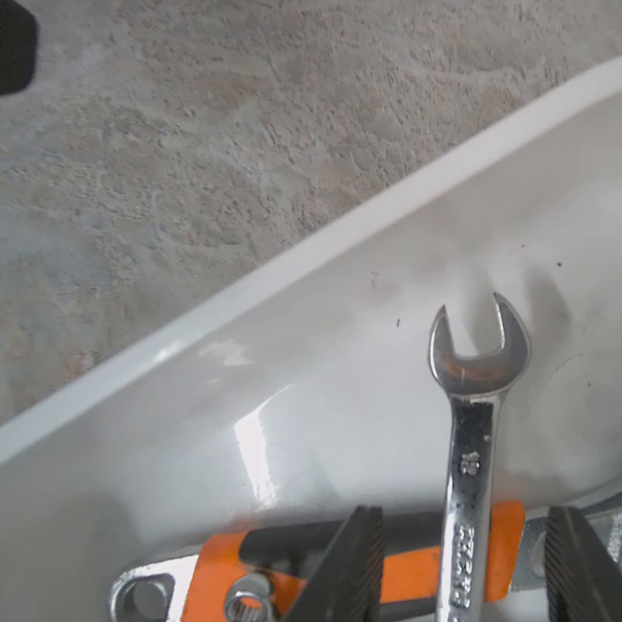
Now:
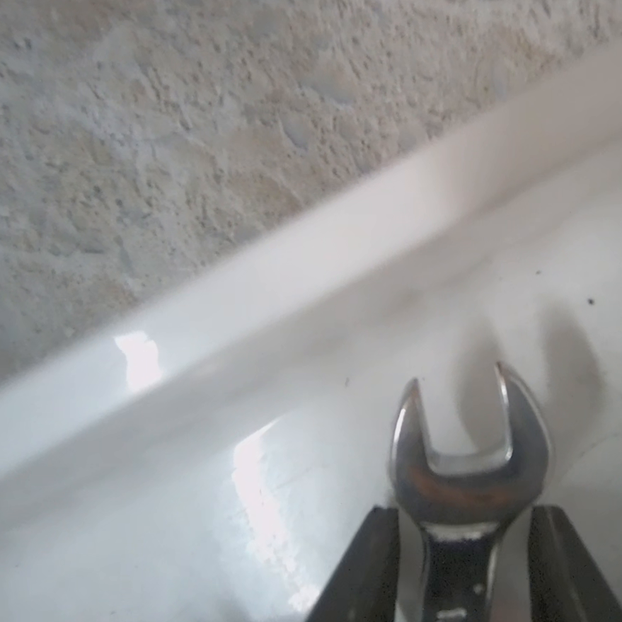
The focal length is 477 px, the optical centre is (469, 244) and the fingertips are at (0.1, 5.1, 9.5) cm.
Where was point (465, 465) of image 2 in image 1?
[475, 355]
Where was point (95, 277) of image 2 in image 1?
[232, 260]
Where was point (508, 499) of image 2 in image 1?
[503, 375]
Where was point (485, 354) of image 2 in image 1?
[488, 294]
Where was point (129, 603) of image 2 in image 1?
[253, 477]
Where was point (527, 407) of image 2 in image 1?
[513, 318]
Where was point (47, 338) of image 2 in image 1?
[201, 300]
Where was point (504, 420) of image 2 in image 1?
[499, 324]
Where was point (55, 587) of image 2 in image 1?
[204, 466]
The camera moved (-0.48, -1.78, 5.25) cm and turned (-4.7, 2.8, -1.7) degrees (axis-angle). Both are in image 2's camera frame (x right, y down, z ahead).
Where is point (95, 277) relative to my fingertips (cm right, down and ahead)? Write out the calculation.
Match in image 1: (232, 260)
Lens distortion: small
Corrected for the turn = (232, 260) rotated by (4.7, -2.8, 1.7) degrees = (202, 213)
Disparity in x = 202 - 95 = 107 px
Pixels from centre = 202 - 469 = -267 px
Depth = (focal length * move right - pixels from centre * move ahead) / disparity = (477 * (-0.48) - (-267) * 5.25) / 107 = (-228.96 - (-1401.75)) / 107 = 1172.79 / 107 = 11.0 cm
Right of the camera = (x - centre x) * depth / focal length = (95 - 469) * 11.0 / 477 = -8.6 cm
Down from the camera = (y - centre y) * depth / focal length = (277 - 244) * 11.0 / 477 = 0.8 cm
Offset = (right, down, depth) - fingertips = (-8.6, 0.8, 11.0) - (0.1, 5.1, 9.5) = (-8.7, -4.3, 1.5) cm
Would the fingertips close on that exact spot? no
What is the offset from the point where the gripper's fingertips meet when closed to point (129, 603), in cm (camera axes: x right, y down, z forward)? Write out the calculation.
Match in image 1: (253, 477)
Lens distortion: small
Corrected for the turn = (253, 477) rotated by (4.7, -2.8, 1.7) degrees = (226, 428)
Disparity in y = 428 - 603 = -175 px
Pixels from centre = 428 - 244 = 184 px
Depth = (focal length * move down - pixels from centre * move ahead) / disparity = (477 * (-1.78) - 184 * 5.25) / (-175) = (-849.06 - 966) / (-175) = -1815.06 / (-175) = 10.4 cm
Right of the camera ≈ -7.5 cm
Down from the camera ≈ 7.3 cm
Offset = (right, down, depth) - fingertips = (-7.5, 7.3, 10.4) - (0.1, 5.1, 9.5) = (-7.6, 2.2, 0.9) cm
Would the fingertips close on that exact spot? no
